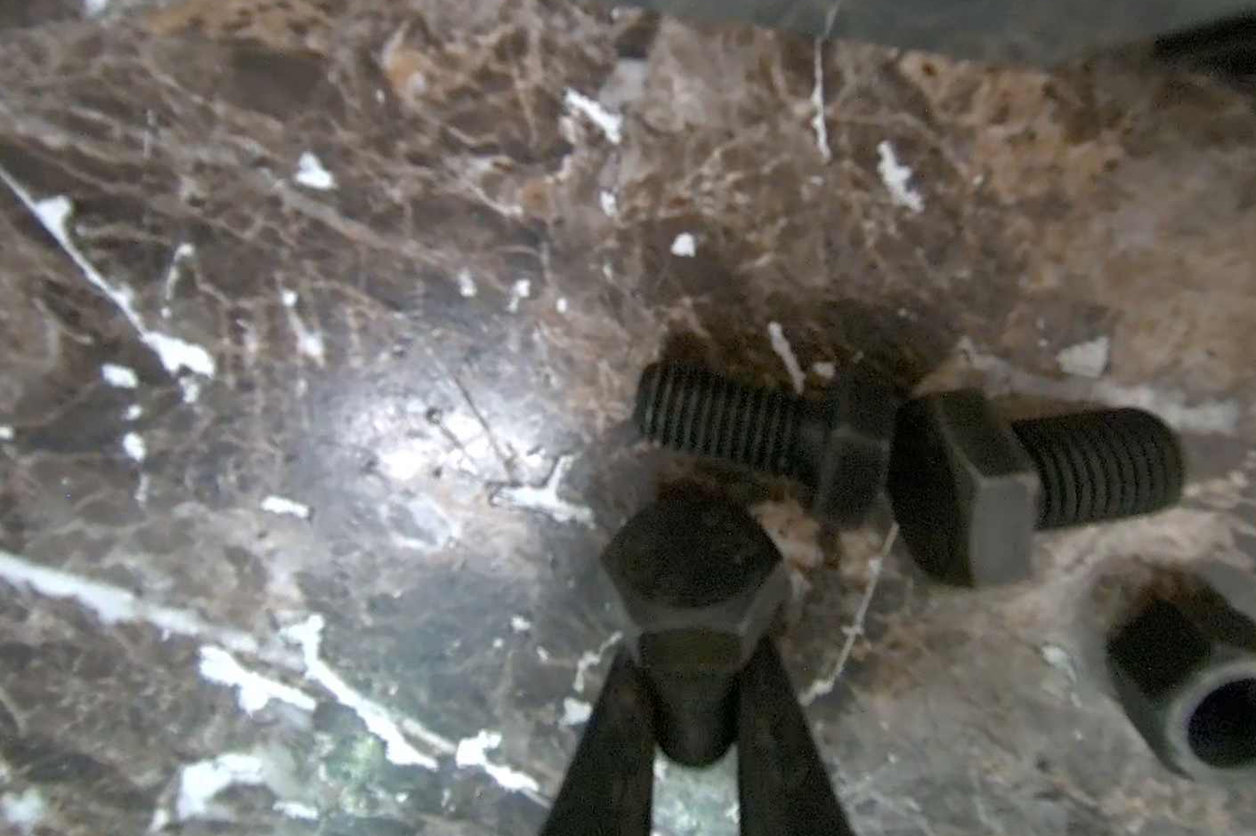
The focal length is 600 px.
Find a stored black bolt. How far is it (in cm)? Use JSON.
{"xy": [819, 441], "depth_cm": 7.3}
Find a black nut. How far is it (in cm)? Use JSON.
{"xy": [1211, 686], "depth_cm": 8.3}
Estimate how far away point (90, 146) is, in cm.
8.3
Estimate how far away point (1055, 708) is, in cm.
9.8
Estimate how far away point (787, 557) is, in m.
0.093
